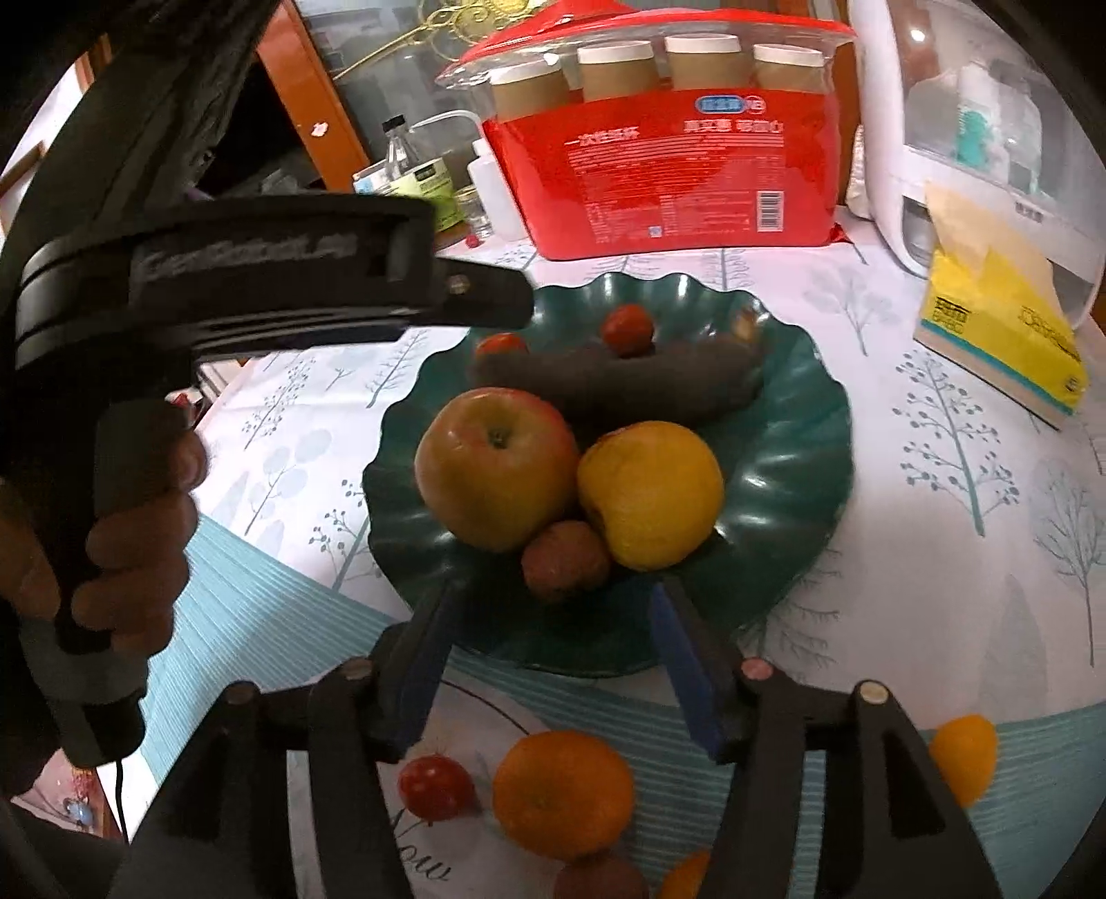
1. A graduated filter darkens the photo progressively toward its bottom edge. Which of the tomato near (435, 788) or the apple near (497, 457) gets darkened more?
the tomato
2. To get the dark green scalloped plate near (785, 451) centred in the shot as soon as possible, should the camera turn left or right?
right
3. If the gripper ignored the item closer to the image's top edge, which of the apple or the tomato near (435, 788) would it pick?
the tomato
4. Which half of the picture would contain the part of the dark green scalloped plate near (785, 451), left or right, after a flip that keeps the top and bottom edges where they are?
left
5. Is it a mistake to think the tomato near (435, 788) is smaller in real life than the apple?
no
